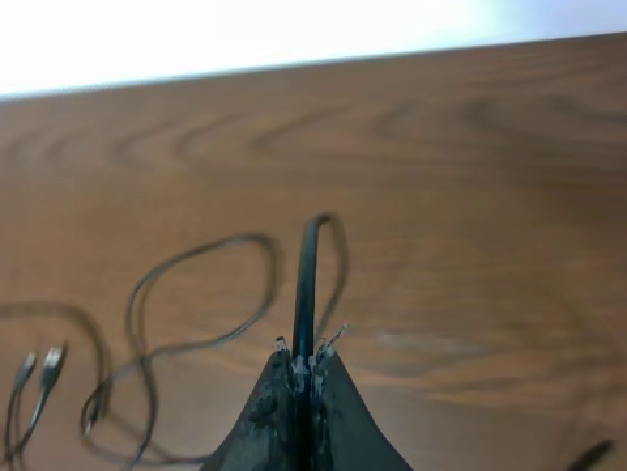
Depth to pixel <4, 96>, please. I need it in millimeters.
632 mm
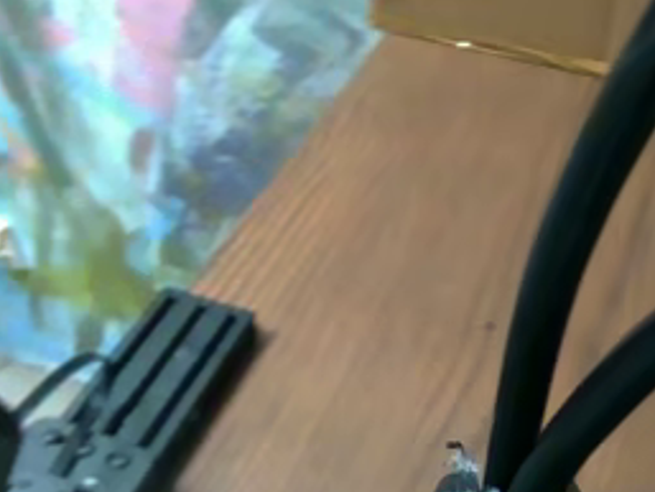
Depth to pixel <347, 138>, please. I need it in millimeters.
654 mm
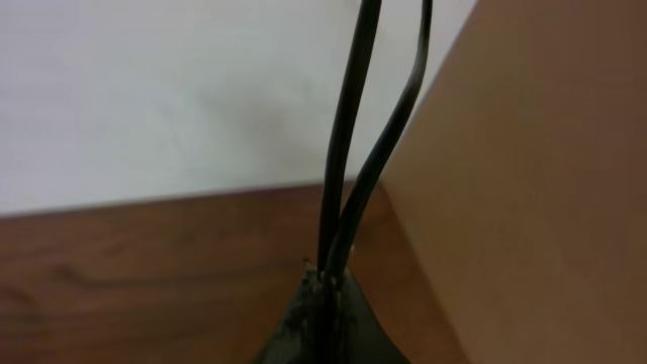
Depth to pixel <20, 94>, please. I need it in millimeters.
242 mm
